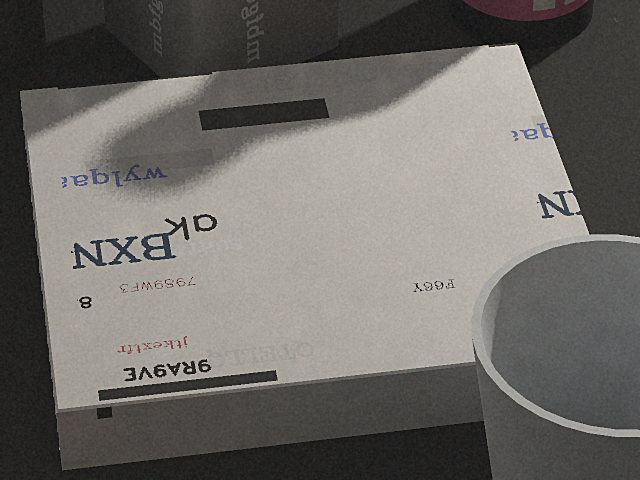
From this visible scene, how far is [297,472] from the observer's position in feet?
2.61

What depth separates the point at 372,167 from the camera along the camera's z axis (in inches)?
34.21

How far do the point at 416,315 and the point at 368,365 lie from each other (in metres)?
0.03

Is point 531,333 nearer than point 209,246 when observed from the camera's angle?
Yes

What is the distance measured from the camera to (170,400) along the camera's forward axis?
2.562ft

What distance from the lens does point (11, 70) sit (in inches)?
37.32

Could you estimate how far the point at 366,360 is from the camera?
2.604 feet

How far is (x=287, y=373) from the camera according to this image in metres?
0.79

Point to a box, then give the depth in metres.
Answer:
(281, 246), 0.836 metres

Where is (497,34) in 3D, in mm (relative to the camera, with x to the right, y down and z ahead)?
(73, -84, 968)

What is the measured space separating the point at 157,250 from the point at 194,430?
75mm

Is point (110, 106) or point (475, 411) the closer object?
point (475, 411)

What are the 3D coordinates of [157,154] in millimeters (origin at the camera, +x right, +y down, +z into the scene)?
(-60, -32, 874)

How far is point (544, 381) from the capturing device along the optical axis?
2.542 ft

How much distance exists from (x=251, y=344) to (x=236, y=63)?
17.6 cm

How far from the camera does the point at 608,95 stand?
949mm

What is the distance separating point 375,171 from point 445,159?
27 millimetres
